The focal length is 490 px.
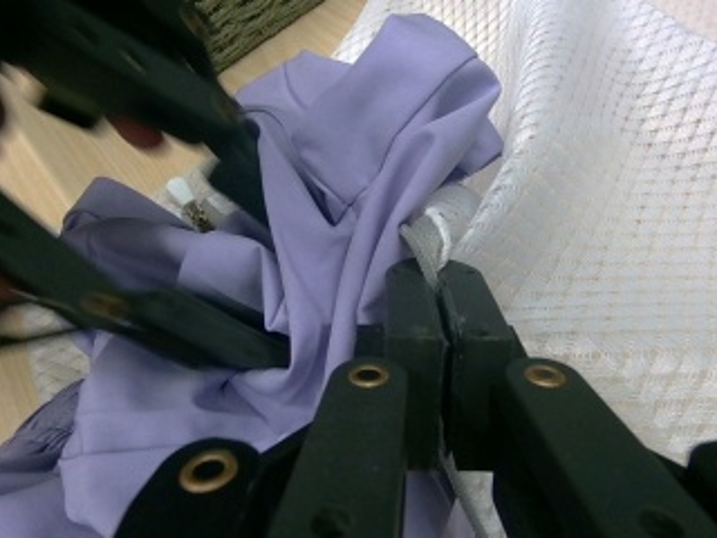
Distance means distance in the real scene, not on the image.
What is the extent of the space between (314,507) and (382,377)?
0.079 ft

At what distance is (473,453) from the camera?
0.076 metres

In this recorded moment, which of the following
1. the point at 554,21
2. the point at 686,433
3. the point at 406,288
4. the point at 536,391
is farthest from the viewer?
the point at 554,21

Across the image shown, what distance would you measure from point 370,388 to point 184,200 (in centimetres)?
20.6

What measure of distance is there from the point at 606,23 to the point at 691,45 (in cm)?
4.6

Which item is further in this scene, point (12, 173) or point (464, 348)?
point (12, 173)

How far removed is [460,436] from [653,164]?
20.9cm

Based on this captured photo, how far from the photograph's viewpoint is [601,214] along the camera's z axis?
215 millimetres

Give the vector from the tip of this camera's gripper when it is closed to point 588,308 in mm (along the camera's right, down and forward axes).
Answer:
(79, 8, 82)

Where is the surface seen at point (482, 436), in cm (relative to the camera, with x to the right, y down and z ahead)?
(2.0, 2.6, 7.5)

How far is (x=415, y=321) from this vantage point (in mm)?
81

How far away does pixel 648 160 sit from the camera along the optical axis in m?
0.226

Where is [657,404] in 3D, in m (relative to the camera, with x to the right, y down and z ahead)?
(0.113, 0.051, 0.176)

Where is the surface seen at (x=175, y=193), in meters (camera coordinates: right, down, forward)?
(-0.092, -0.038, 0.251)

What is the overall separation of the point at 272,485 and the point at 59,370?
0.661ft

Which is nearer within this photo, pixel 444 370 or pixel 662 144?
pixel 444 370

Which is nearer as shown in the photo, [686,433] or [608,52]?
[686,433]

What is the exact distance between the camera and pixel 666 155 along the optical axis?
22.6cm

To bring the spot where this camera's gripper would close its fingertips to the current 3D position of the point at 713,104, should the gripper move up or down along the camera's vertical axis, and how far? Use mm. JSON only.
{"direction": "up", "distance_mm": 91}

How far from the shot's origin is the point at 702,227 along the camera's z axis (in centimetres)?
20.7

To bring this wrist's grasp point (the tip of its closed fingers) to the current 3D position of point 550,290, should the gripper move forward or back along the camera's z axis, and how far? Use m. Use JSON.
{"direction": "forward", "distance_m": 0.086}

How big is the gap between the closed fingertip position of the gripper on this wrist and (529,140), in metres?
0.136

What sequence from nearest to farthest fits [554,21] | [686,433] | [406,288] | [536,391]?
[536,391] → [406,288] → [686,433] → [554,21]

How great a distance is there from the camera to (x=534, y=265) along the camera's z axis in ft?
0.661

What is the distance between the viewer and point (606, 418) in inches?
2.34

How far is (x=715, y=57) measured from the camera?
0.241m
